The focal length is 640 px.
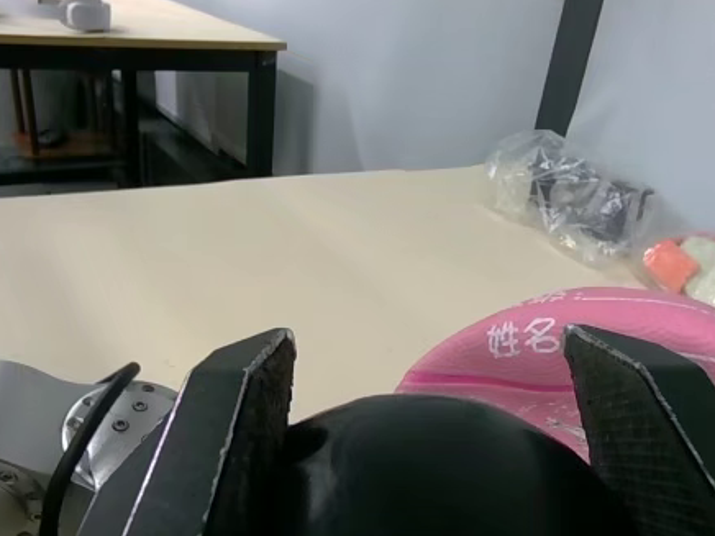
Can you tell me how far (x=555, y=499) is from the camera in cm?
7.0

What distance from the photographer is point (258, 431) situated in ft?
0.235

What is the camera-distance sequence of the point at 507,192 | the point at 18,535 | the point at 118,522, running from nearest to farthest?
1. the point at 118,522
2. the point at 18,535
3. the point at 507,192

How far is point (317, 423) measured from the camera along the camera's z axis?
0.269 ft

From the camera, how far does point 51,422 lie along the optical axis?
22.5 cm

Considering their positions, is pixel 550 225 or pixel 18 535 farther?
pixel 550 225

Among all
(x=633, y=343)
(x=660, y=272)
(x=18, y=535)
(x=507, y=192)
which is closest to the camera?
(x=633, y=343)

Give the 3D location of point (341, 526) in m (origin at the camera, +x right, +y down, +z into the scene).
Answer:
(-0.002, 0.027, 0.065)

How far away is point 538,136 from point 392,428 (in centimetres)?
75.0

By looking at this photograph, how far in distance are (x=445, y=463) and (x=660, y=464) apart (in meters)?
0.023

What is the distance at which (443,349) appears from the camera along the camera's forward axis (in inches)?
10.28

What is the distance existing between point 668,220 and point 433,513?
721 millimetres

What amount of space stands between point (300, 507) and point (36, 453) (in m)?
0.181

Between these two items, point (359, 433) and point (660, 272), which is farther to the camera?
point (660, 272)

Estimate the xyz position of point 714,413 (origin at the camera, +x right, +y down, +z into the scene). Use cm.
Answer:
(3.7, 1.5, 6.6)

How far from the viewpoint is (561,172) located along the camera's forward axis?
733mm

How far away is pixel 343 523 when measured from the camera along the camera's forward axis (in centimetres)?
6.5

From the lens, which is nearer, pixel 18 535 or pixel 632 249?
pixel 18 535

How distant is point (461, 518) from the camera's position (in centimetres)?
6.5

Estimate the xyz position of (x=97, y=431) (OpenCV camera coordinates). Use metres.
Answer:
(-0.088, 0.056, 0.216)

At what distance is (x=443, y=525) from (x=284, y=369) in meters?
0.033

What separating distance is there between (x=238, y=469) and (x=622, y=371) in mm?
47

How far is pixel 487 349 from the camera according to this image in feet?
0.812
